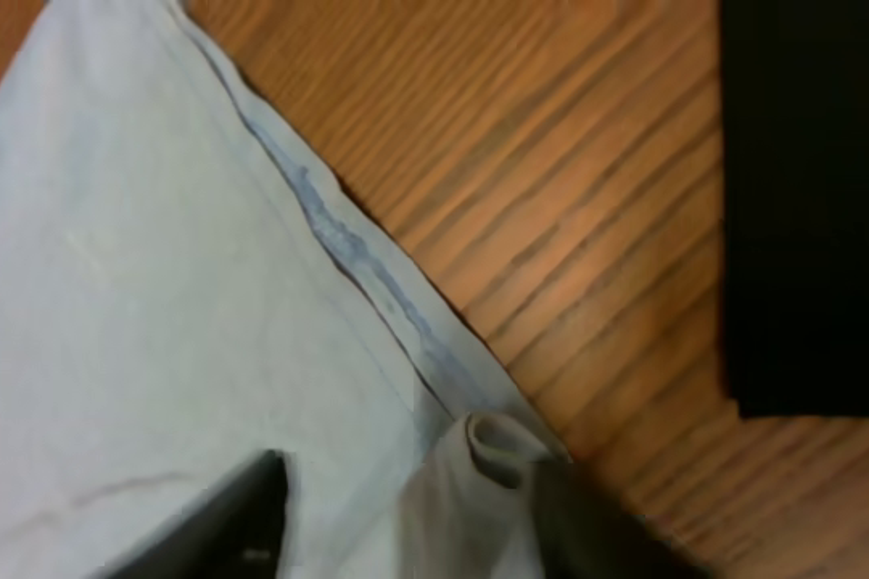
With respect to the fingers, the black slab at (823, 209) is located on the right.
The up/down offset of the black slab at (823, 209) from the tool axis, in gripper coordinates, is 1.5in up.
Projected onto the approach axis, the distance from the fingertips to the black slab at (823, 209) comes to 1.7in.
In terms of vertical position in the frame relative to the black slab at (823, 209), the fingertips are further down.
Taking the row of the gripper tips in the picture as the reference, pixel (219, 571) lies below it.
